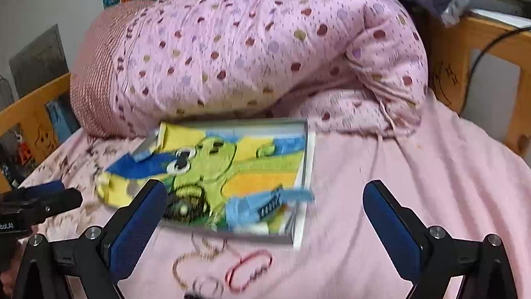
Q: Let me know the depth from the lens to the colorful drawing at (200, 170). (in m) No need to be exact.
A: 0.42 m
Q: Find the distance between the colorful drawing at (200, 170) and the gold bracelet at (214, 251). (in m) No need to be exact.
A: 0.18 m
